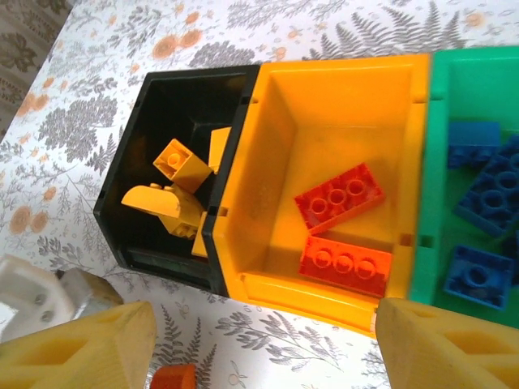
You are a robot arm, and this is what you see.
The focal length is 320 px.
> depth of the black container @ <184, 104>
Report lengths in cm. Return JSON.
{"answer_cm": 32.2}
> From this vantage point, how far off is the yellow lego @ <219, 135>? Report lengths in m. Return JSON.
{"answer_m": 0.297}
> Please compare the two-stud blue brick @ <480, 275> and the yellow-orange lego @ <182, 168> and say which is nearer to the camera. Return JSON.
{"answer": "two-stud blue brick"}
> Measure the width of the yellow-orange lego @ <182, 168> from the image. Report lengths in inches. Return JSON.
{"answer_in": 1.2}
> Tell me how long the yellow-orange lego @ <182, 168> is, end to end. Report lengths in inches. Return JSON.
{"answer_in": 1.9}
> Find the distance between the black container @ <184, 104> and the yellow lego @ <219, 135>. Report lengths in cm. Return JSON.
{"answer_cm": 5.9}
